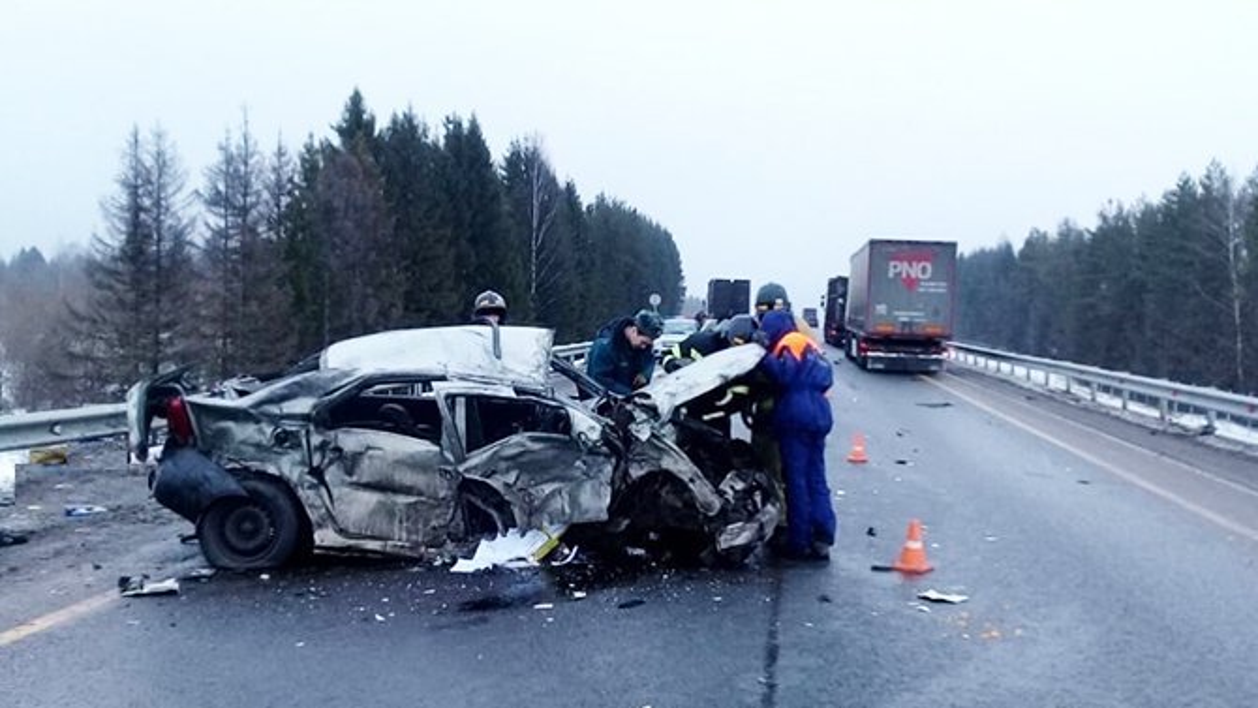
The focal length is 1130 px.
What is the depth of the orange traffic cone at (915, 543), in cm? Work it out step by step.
Edges: (913, 519), (913, 575)
Real span: about 36.9 cm
Span in the image = 575 - 519 = 56 px
Distance = focal length * real span / span in the image = 1130 * 36.9 / 56 = 744.6 cm
